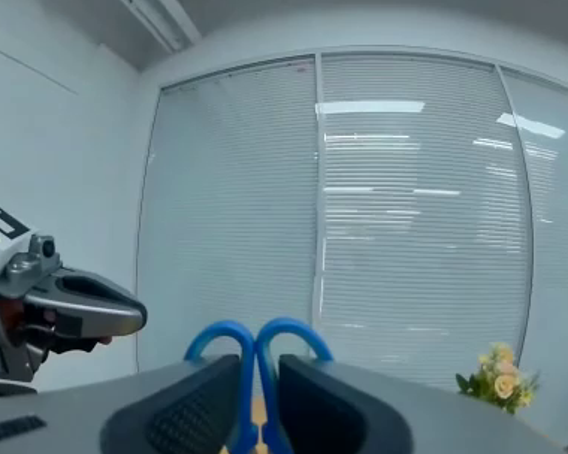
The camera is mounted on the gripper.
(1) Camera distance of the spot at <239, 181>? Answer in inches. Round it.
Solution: 43 in
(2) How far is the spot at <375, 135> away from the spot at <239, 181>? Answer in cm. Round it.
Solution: 68 cm
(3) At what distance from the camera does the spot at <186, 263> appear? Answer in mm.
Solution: 1101 mm
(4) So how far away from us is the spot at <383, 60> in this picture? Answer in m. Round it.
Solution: 1.03 m
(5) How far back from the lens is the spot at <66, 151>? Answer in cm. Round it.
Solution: 87 cm
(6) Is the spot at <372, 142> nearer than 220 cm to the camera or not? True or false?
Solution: True
